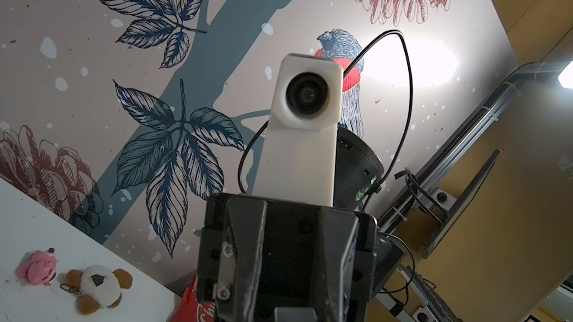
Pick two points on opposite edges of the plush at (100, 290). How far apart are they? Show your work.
Real size ≈ 6.8 cm
Edges: (94, 265), (105, 307)
Size in pixels = sqrt((105 - 94)^2 + (307 - 265)^2) = 43 px
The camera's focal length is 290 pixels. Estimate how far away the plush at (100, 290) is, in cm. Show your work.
Depth = focal length * real size / size in pixels = 290 * 6.8 / 43 = 45.9 cm
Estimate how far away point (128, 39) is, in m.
0.560
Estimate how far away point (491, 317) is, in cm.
96.4
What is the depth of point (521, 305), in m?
0.966
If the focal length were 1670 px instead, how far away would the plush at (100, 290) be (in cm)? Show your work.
Depth = focal length * real size / size in pixels = 1670 * 6.8 / 43 = 264.1 cm
